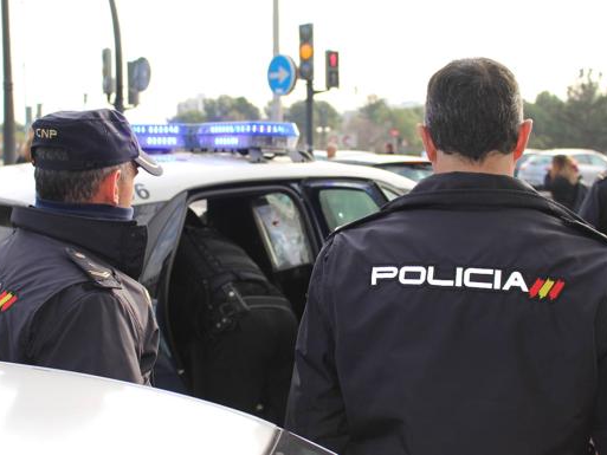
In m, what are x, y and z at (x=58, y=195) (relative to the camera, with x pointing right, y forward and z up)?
(-0.60, 2.02, 0.08)

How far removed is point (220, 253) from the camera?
361 centimetres

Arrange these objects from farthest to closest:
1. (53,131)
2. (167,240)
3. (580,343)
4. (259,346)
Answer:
1. (259,346)
2. (167,240)
3. (53,131)
4. (580,343)

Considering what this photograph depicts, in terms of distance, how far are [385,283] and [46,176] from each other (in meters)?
0.88

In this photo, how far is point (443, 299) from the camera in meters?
1.71

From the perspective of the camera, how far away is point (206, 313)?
343 centimetres

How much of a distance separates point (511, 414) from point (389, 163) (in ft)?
25.0

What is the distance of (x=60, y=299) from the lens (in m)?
1.84

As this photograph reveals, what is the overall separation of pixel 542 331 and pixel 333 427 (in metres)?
0.51

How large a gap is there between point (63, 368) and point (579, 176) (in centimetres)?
828

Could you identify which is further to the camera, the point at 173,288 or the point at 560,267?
the point at 173,288

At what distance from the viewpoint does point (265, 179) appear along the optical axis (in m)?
3.62

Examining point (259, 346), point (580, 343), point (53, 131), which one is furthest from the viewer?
point (259, 346)

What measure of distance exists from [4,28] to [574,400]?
529 inches

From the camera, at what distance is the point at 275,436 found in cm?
143

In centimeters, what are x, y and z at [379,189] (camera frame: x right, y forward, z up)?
(38, 419, 19)

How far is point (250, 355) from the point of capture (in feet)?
11.4

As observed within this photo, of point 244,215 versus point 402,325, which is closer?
point 402,325

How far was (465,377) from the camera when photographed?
171 centimetres

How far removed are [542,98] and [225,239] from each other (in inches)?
3151

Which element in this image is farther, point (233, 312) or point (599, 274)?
point (233, 312)

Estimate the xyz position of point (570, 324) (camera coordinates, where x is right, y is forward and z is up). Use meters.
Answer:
(0.54, 1.67, -0.19)

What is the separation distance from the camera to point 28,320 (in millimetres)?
1841
